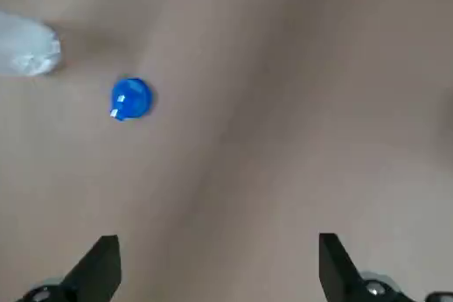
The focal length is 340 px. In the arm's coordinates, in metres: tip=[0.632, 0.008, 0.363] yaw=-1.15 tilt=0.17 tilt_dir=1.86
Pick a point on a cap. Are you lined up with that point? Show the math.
Cap: at (129, 98)
Going straight down, the gripper lands at: (275, 131)
Error right in the picture: about -0.217 m
Error up in the picture: about 0.050 m
Picture right, in the arm's axes = (cos(yaw), sin(yaw)) = (cos(-1.15), sin(-1.15)) = (0.408, -0.913)
Picture up, in the arm's axes = (-sin(yaw), cos(yaw)) = (0.913, 0.408)
Move = error right * picture right + error up * picture up = -0.217 * (0.408, -0.913) + 0.050 * (0.913, 0.408) = (-0.043, 0.219) m
Goal = tip + move = (0.632, 0.008) + (-0.043, 0.219) = (0.589, 0.227) m
Distance to move = sqrt((-0.043)^2 + 0.219^2) = 0.223 m
Lined up (within 0.02 m)? 0.223 >= 0.02, so no
